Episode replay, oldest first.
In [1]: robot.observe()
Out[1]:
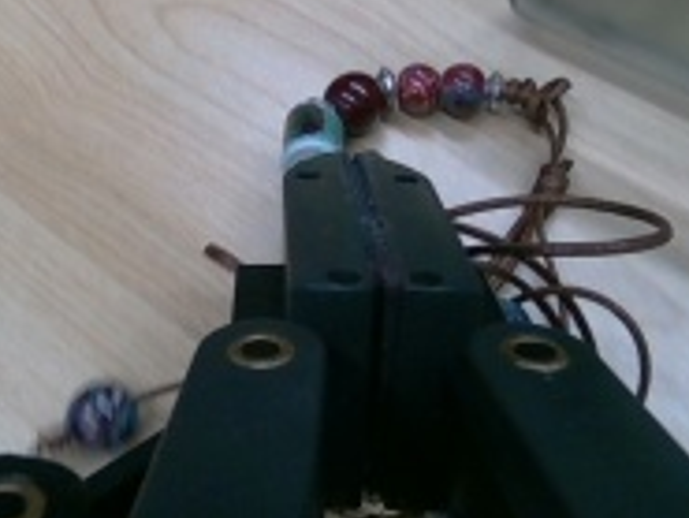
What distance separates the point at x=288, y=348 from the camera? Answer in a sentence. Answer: Measured from the camera, the point at x=288, y=348 is 2.9 in away.
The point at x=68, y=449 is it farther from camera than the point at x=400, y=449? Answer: yes
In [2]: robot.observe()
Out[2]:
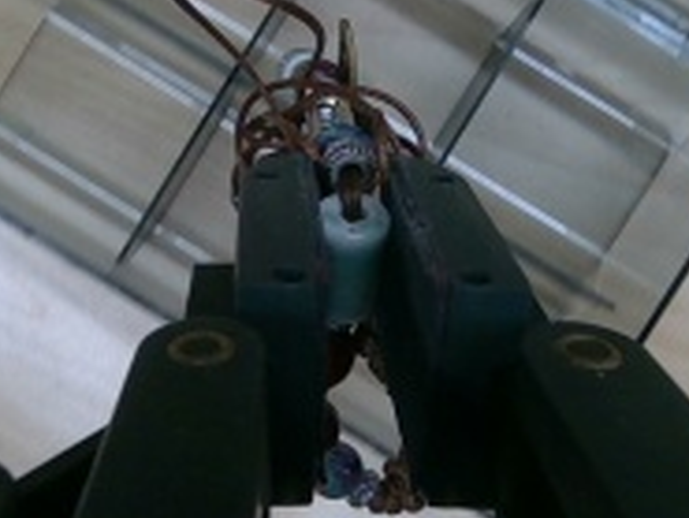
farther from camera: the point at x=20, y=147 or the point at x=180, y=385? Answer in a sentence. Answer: Of the point at x=20, y=147 and the point at x=180, y=385, the one sitting further away is the point at x=20, y=147.
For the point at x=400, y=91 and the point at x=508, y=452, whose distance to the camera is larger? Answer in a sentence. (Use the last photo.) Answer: Between the point at x=400, y=91 and the point at x=508, y=452, the greater distance from the camera belongs to the point at x=400, y=91.
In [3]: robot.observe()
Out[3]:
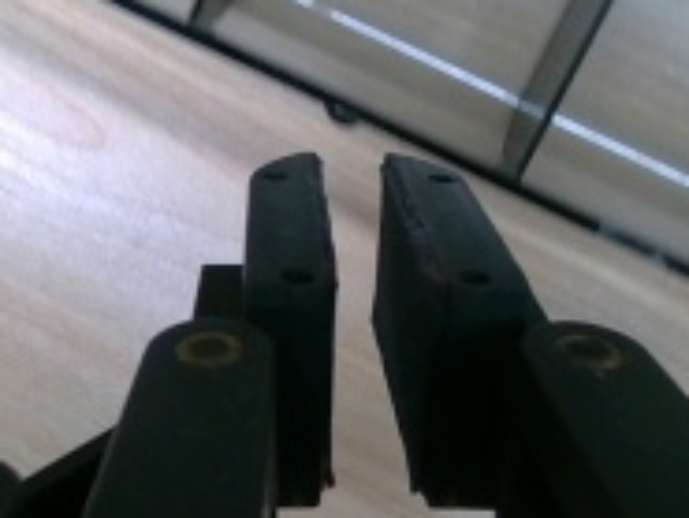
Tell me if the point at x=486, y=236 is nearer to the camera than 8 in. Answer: yes
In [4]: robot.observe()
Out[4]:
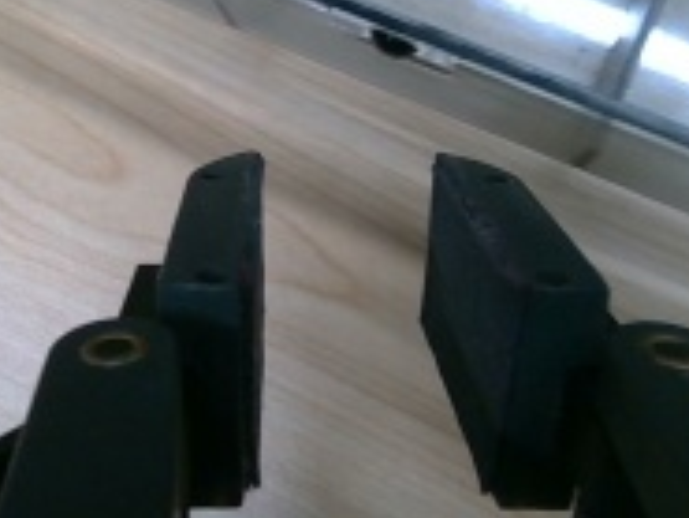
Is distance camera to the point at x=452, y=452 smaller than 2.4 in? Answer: no
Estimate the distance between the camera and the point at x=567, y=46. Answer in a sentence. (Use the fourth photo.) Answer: The distance between the lens and the point at x=567, y=46 is 5.5 in.
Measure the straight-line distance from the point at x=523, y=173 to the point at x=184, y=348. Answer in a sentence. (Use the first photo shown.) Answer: The real-world distance between the point at x=523, y=173 and the point at x=184, y=348 is approximately 2.3 in.
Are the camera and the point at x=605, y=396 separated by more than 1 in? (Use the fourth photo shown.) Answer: yes
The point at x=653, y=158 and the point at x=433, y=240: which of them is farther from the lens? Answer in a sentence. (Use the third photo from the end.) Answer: Checking the point at x=653, y=158 against the point at x=433, y=240, the farther from the camera turns out to be the point at x=653, y=158.
